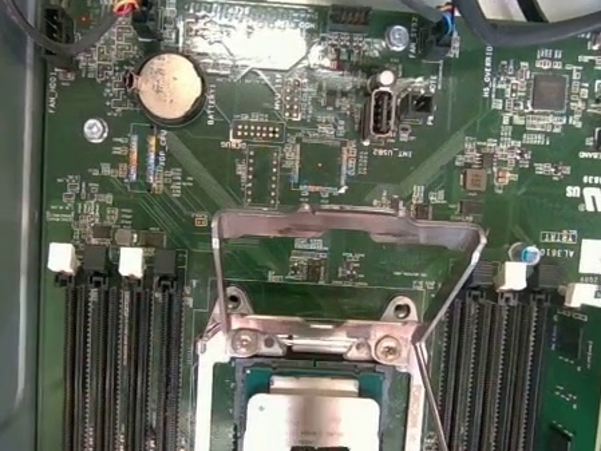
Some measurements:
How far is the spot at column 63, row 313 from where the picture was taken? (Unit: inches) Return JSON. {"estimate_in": 6.6}
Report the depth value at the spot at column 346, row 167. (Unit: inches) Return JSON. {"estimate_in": 6.9}
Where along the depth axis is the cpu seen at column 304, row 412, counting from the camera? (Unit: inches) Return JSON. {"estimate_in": 6.6}
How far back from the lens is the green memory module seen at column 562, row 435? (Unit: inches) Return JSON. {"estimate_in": 6.3}
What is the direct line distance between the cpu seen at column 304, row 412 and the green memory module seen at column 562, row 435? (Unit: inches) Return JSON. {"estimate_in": 3.2}
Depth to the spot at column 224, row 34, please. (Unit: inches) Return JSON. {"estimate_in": 6.8}
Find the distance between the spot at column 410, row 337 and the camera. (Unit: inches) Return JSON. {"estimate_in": 6.8}
